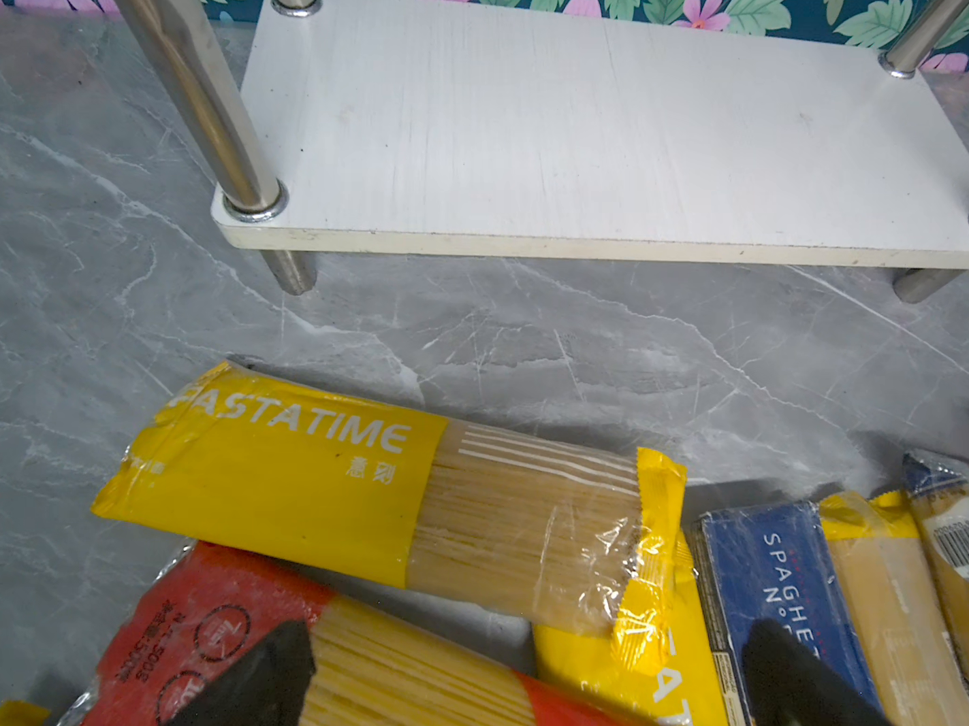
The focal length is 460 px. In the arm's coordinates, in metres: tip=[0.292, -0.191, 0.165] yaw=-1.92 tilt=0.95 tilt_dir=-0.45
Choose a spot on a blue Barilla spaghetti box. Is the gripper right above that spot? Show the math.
Blue Barilla spaghetti box: pixel (760, 547)
Where the gripper would land: (484, 645)
Error right in the picture ≈ 0.137 m
Error up in the picture ≈ 0.040 m
Picture right, in the arm's axes = (cos(yaw), sin(yaw)) = (cos(-1.92), sin(-1.92)) = (-0.342, -0.940)
Picture up, in the arm's axes = (-sin(yaw), cos(yaw)) = (0.940, -0.342)
Move = error right * picture right + error up * picture up = 0.137 * (-0.342, -0.940) + 0.040 * (0.940, -0.342) = (-0.009, -0.142) m
Target = tip + move = (0.292, -0.191) + (-0.009, -0.142) = (0.283, -0.333) m
Distance to move = sqrt((-0.009)^2 + (-0.142)^2) = 0.142 m
Lined up (within 0.02 m)? 0.142 >= 0.02, so no
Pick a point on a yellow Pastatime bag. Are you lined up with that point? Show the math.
Yellow Pastatime bag: pixel (274, 468)
Where the gripper would land: (484, 645)
Error right in the picture ≈ -0.102 m
Error up in the picture ≈ 0.069 m
Picture right, in the arm's axes = (cos(yaw), sin(yaw)) = (cos(-1.92), sin(-1.92)) = (-0.342, -0.940)
Picture up, in the arm's axes = (-sin(yaw), cos(yaw)) = (0.940, -0.342)
Move = error right * picture right + error up * picture up = -0.102 * (-0.342, -0.940) + 0.069 * (0.940, -0.342) = (0.100, 0.072) m
Target = tip + move = (0.292, -0.191) + (0.100, 0.072) = (0.392, -0.119) m
Distance to move = sqrt(0.100^2 + 0.072^2) = 0.123 m
Lined up (within 0.02 m)? 0.123 >= 0.02, so no
